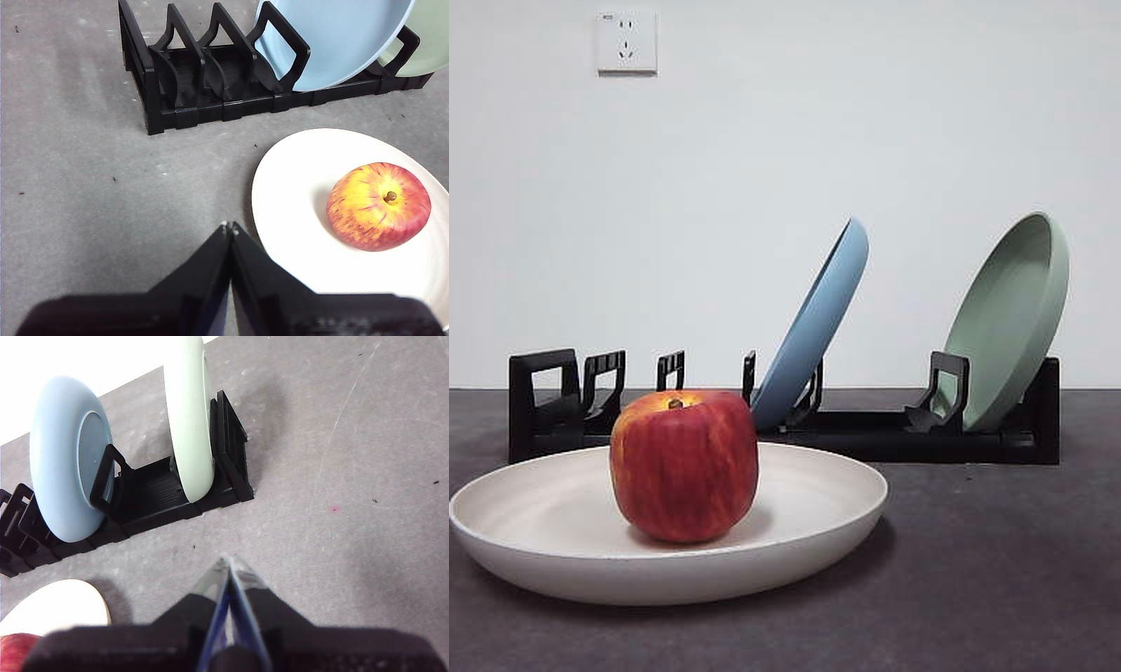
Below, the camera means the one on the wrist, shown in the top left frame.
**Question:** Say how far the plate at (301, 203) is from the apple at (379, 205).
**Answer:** 7.5 cm

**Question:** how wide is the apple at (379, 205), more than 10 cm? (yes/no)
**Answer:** No

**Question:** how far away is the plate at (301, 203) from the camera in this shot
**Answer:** 30.2 cm

